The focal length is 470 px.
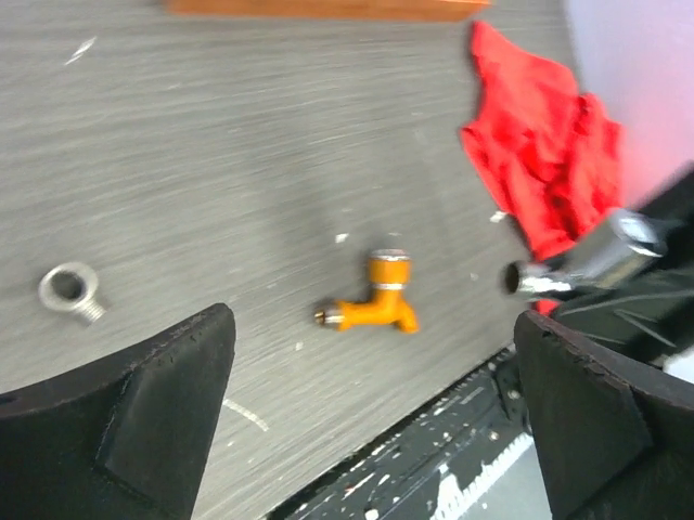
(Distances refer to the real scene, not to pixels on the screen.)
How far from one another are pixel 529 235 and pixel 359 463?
34.4 centimetres

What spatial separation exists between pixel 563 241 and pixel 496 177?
132 mm

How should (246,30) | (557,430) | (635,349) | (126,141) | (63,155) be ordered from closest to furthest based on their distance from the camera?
(557,430)
(635,349)
(63,155)
(126,141)
(246,30)

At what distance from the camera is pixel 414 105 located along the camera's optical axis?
501 millimetres

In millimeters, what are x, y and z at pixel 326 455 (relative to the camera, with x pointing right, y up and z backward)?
(-17, -174, -417)

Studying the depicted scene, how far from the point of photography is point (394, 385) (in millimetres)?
463

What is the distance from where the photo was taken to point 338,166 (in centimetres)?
44.3

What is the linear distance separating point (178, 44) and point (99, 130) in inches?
3.67

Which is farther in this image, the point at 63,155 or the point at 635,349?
the point at 63,155

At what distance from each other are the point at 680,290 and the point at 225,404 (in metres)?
0.315

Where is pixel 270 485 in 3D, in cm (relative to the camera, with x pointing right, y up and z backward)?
(-6.2, -18.6, -38.7)

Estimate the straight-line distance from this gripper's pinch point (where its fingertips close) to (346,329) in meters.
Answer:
0.291

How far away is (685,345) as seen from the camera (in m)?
0.231

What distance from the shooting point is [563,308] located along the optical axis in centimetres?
21.9

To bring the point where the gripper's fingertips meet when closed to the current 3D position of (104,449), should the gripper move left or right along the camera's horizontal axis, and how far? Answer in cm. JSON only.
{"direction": "left", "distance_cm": 5.0}

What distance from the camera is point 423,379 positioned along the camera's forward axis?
48.4 centimetres

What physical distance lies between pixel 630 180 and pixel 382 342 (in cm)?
52.9

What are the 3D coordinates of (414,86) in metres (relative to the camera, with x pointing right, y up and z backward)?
(0.074, 0.188, -0.503)

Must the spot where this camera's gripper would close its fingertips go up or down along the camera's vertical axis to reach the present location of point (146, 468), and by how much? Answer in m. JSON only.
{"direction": "down", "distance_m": 0.023}

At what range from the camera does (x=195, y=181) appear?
0.370 metres

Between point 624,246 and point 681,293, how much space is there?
4.3 centimetres

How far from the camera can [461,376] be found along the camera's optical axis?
51.5cm

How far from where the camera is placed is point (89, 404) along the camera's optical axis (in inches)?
3.10

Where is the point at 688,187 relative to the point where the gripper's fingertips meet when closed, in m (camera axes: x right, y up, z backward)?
(0.174, 0.057, -0.087)

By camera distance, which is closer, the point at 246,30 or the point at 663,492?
the point at 663,492

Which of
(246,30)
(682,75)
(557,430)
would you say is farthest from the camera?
(682,75)

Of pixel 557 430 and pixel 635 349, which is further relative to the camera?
pixel 635 349
